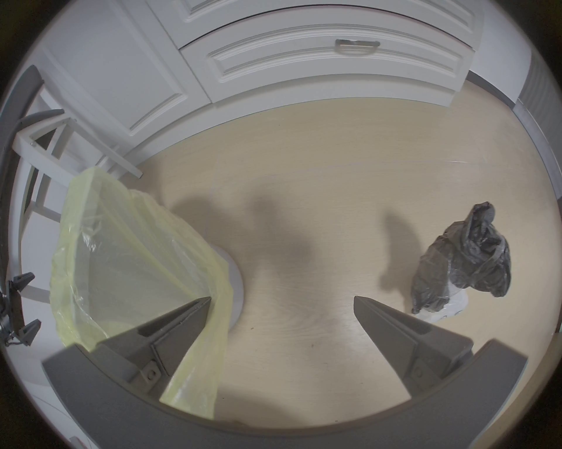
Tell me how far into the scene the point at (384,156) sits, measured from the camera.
~26.9 cm
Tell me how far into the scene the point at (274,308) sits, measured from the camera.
~23.7 cm
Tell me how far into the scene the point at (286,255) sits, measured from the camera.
~26.0 cm
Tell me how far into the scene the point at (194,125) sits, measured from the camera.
~41.2 cm
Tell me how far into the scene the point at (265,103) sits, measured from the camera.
~37.2 cm
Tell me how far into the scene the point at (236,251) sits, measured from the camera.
~28.3 cm
